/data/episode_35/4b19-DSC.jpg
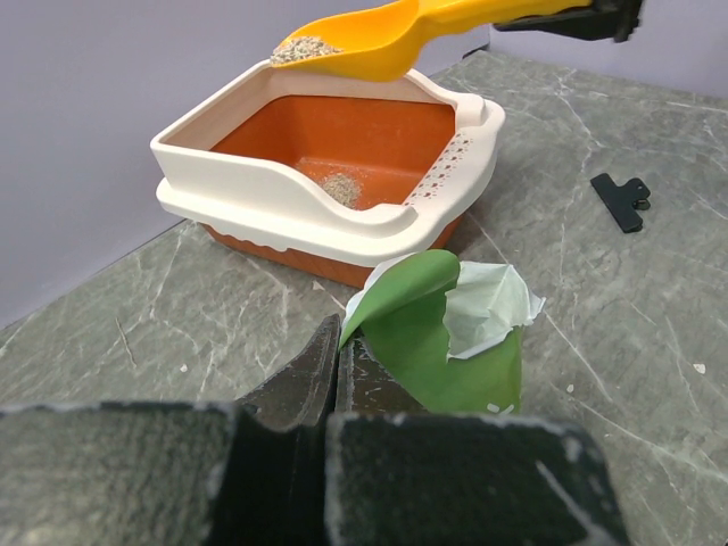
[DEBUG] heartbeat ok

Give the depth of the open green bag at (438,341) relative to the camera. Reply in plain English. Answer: The z-distance from the camera to the open green bag at (438,341) is 17.6 centimetres.
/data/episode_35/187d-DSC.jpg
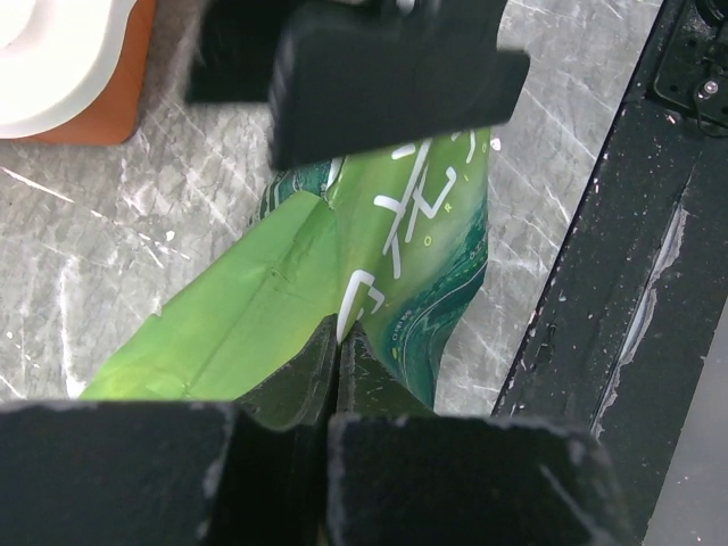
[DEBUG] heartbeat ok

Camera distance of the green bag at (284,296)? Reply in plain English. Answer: The camera is separated from the green bag at (284,296) by 17.8 centimetres.
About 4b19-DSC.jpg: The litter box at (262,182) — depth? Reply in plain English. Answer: The litter box at (262,182) lies at roughly 44.4 centimetres from the camera.
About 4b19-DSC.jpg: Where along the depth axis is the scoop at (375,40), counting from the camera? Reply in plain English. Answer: The depth at the scoop at (375,40) is 32.4 centimetres.
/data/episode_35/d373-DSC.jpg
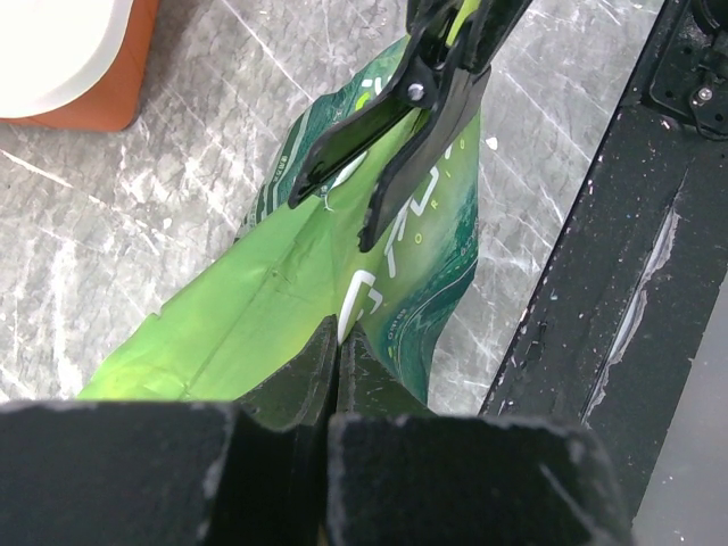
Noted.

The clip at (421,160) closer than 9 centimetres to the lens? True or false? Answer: False
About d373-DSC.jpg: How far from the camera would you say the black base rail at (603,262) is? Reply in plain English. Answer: The range from the camera to the black base rail at (603,262) is 31.6 centimetres.
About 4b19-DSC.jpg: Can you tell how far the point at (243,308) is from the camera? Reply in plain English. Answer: Along the camera's viewing axis, the point at (243,308) is 54.4 centimetres out.
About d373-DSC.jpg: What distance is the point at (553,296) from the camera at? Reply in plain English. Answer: The distance between the lens and the point at (553,296) is 31.3 centimetres.
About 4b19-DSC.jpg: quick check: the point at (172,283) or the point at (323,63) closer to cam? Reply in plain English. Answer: Comparing the point at (172,283) and the point at (323,63), the smaller distance from the camera belongs to the point at (323,63).
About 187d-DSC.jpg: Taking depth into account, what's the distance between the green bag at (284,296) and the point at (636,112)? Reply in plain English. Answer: Taking depth into account, the green bag at (284,296) and the point at (636,112) are 30.9 centimetres apart.
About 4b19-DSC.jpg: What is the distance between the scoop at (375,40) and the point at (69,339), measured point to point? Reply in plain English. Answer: Taking depth into account, the scoop at (375,40) and the point at (69,339) are 53.3 centimetres apart.
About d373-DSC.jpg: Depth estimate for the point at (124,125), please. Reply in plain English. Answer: The camera is separated from the point at (124,125) by 31.8 centimetres.
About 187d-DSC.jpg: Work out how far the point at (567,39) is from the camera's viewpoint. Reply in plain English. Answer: The camera sees the point at (567,39) at a depth of 33.8 centimetres.
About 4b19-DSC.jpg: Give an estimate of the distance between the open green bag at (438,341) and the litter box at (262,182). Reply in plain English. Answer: In the real scene, the open green bag at (438,341) and the litter box at (262,182) are separated by 32.0 centimetres, point to point.
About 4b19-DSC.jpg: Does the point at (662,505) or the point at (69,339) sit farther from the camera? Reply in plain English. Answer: Of the pair the point at (662,505) and the point at (69,339), the one farther out is the point at (69,339).
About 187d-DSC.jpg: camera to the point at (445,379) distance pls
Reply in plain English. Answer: The depth at the point at (445,379) is 30.2 centimetres.
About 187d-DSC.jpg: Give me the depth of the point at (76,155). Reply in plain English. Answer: From where the picture was taken, the point at (76,155) is about 32.2 centimetres away.
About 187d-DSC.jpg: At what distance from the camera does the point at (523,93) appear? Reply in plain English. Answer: Along the camera's viewing axis, the point at (523,93) is 33.2 centimetres out.
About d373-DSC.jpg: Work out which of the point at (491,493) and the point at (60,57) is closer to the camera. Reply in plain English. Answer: Depth-wise, of the point at (491,493) and the point at (60,57), the nearer is the point at (491,493).
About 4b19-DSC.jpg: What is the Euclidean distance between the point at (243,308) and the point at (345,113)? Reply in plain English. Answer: The distance from the point at (243,308) to the point at (345,113) is 31.6 centimetres.
